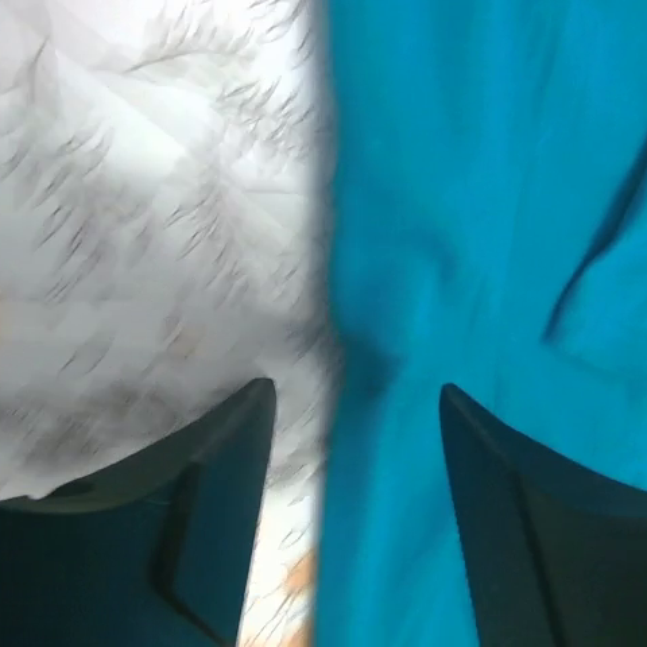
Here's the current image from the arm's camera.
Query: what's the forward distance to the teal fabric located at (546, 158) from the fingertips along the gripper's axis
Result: Approx. 7.2 cm.
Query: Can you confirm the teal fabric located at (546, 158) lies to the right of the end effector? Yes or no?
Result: yes
